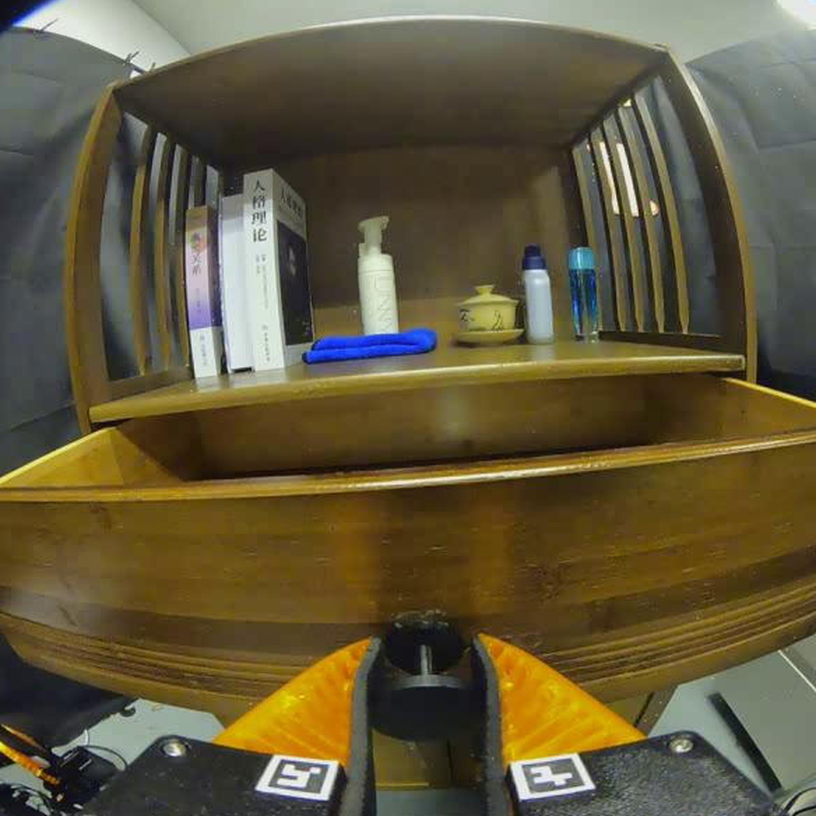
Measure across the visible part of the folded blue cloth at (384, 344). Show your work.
Physical span ≈ 14.6 cm
Edge pixels: (305, 352), (436, 339)
Apparent span = √((436 − 305)² + (352 − 339)²) = 132 px
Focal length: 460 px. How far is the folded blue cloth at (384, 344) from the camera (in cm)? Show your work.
Depth = focal length × physical span / apparent span = 460 × 14.6 / 132 = 50.9 cm
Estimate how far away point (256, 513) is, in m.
0.139
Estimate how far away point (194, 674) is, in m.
0.160
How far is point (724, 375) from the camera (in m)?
0.306
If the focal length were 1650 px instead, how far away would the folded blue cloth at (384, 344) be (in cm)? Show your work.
Depth = focal length × physical span / apparent span = 1650 × 14.6 / 132 = 182.5 cm
